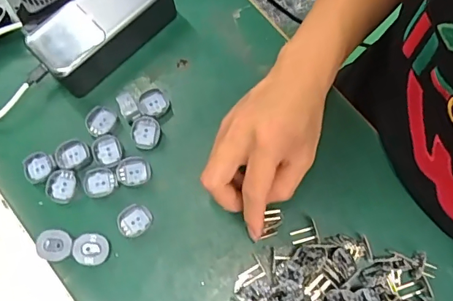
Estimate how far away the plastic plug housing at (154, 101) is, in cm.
41.6
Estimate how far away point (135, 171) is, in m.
0.396
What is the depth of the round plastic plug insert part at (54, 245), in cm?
37.9
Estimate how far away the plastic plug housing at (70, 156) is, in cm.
40.2
